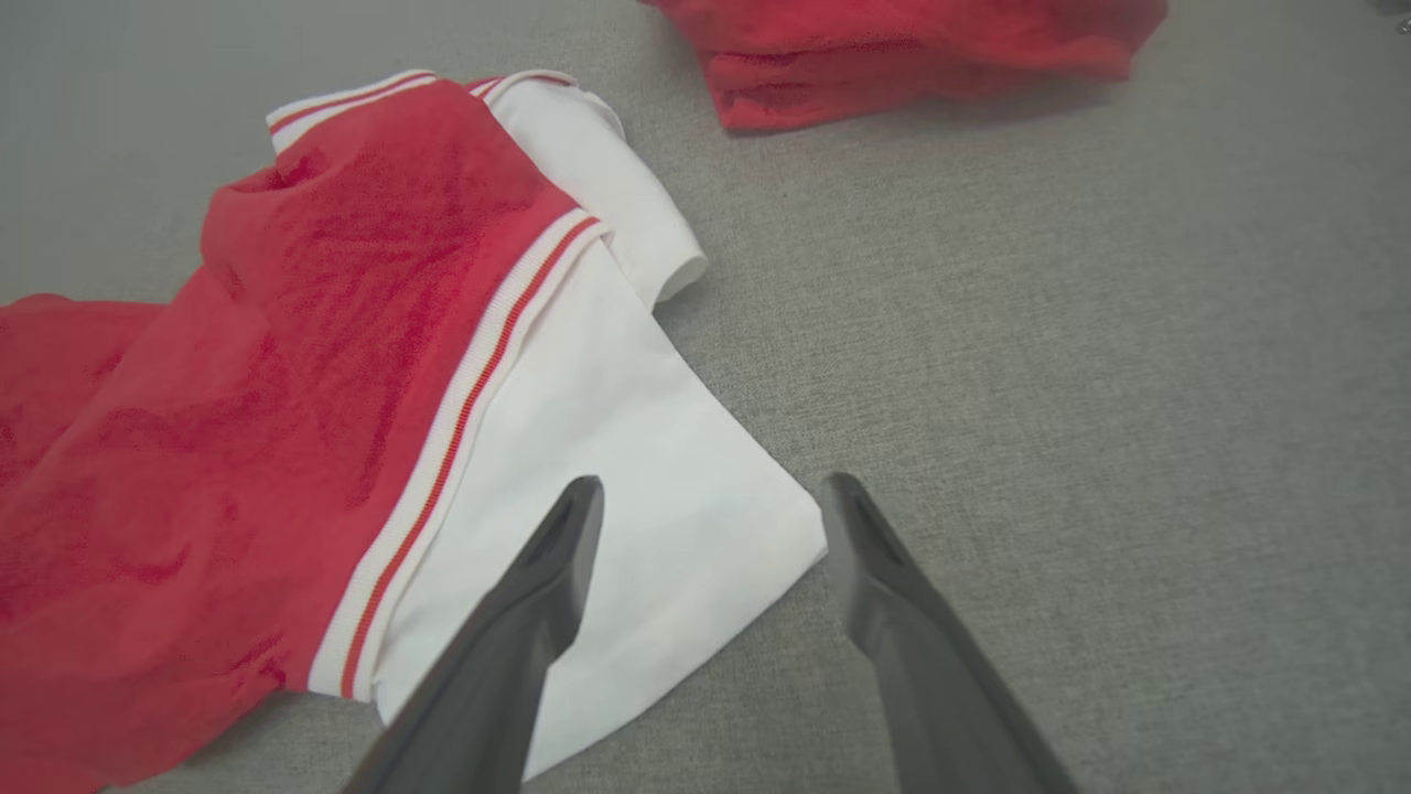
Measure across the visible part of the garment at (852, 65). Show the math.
Physical size: about 14.4 cm
Edge pixels: (701, 65), (1129, 65)
Apparent size = 1129 - 701 = 428 px
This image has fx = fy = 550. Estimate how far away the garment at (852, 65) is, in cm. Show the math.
Distance = focal length * physical size / apparent size = 550 * 14.4 / 428 = 18.5 cm
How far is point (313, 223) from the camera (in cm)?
15.5
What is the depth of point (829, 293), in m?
0.165
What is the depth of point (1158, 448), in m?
0.129
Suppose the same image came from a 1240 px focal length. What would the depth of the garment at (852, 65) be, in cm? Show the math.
Distance = focal length * physical size / apparent size = 1240 * 14.4 / 428 = 41.7 cm
